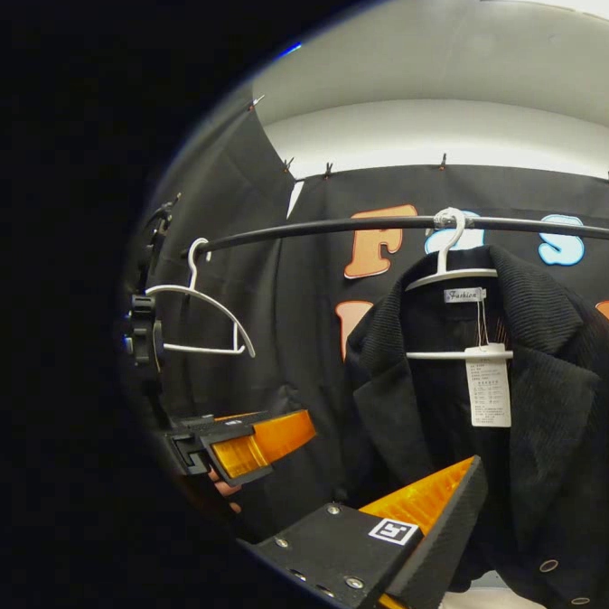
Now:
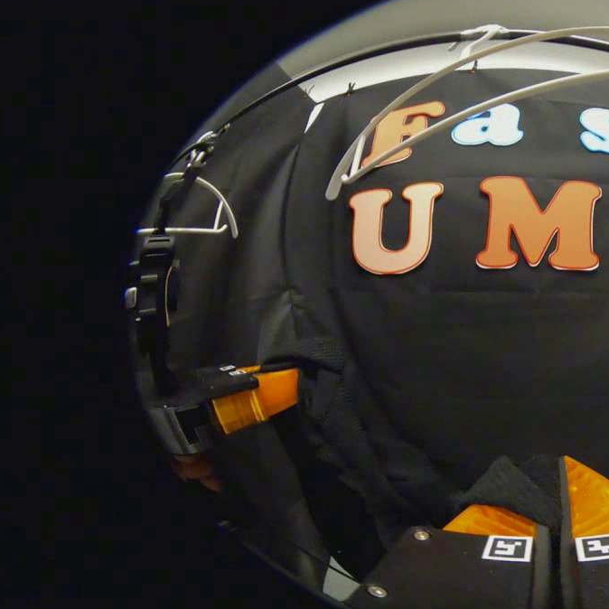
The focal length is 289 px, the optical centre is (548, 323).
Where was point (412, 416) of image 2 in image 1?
hidden
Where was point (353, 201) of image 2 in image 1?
[339, 309]
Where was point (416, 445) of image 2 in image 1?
hidden
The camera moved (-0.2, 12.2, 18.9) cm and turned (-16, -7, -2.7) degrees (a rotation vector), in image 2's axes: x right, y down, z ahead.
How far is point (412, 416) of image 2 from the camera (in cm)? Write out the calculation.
In image 1: hidden, so can't triangulate
Depth by eye ~ 93.1 cm
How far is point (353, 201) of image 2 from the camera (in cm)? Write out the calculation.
In image 1: (339, 309)
Lens distortion: too large to triangulate
Depth by eye ~ 78.3 cm
